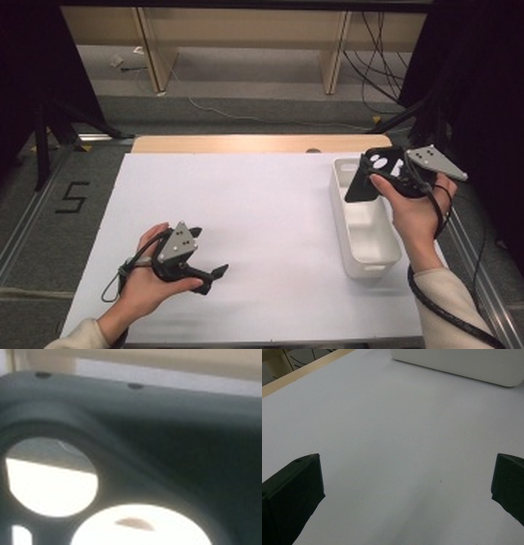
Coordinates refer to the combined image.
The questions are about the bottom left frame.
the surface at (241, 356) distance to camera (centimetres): 155
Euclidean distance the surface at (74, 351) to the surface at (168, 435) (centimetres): 168
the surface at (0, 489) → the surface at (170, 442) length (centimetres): 3
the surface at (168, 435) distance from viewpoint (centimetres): 8
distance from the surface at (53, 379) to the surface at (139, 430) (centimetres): 2
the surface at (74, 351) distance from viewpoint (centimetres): 169
